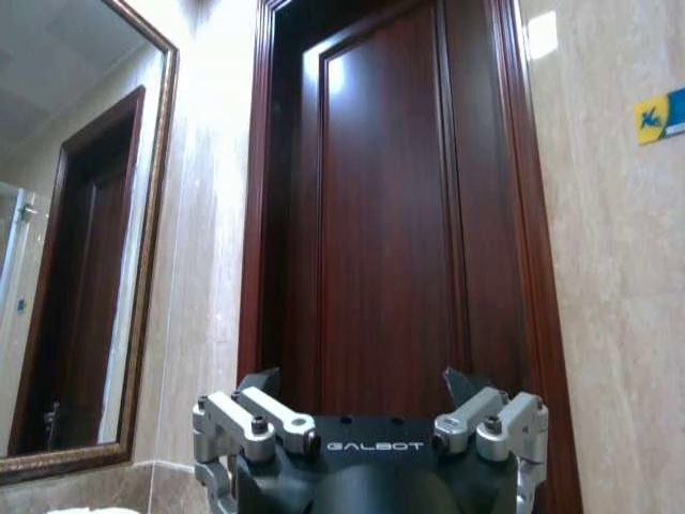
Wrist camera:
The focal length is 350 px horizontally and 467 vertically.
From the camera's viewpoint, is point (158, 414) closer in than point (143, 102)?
Yes

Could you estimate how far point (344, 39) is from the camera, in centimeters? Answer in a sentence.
I'd estimate 118.1 cm.

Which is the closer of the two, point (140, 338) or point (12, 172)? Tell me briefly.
point (140, 338)

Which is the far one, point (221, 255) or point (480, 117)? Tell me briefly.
Probably point (221, 255).

